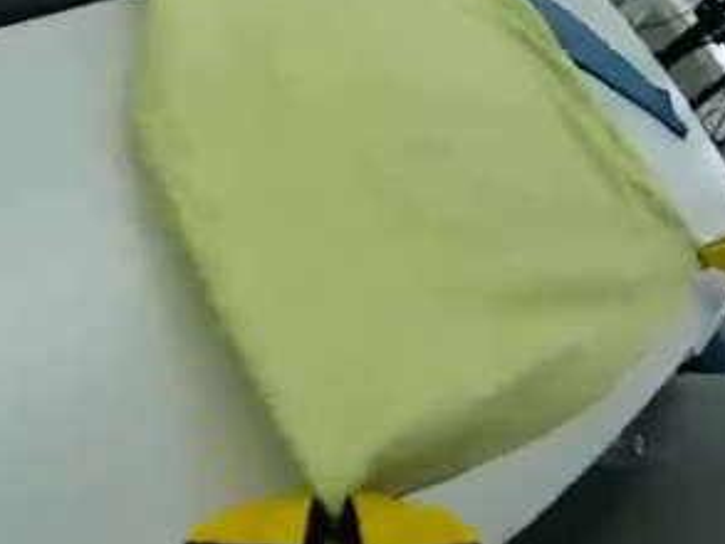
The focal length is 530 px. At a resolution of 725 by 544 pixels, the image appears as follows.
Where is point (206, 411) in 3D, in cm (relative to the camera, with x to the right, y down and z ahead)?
(-4.2, 3.8, 13.5)

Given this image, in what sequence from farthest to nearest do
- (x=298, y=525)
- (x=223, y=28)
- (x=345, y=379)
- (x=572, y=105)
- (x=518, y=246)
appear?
(x=572, y=105) > (x=518, y=246) > (x=223, y=28) > (x=345, y=379) > (x=298, y=525)

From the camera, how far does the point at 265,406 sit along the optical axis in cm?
14.3

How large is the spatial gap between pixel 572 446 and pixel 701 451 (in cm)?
8.3

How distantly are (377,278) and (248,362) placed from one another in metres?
0.052

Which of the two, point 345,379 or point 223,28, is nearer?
point 345,379

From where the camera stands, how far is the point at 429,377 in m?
0.163

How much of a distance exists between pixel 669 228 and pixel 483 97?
0.614 feet

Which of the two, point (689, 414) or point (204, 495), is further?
point (689, 414)

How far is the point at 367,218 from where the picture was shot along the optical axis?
0.604 ft

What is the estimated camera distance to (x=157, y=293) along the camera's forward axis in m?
0.143

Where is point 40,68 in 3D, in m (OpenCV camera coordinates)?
(-0.114, -0.074, 0.152)

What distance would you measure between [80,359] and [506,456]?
149 mm

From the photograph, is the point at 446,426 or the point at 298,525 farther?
the point at 446,426

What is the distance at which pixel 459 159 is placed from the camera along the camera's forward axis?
22.9 cm

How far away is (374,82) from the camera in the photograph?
0.231 meters

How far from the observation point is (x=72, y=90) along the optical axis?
0.510 feet

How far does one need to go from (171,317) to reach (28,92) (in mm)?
96

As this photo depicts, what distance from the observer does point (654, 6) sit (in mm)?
1951

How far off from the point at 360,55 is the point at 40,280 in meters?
0.179

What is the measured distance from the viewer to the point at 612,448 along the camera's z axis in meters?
0.238

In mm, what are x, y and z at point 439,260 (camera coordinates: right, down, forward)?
(28, -4, 192)

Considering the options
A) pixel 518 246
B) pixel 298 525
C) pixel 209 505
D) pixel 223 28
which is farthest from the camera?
pixel 518 246
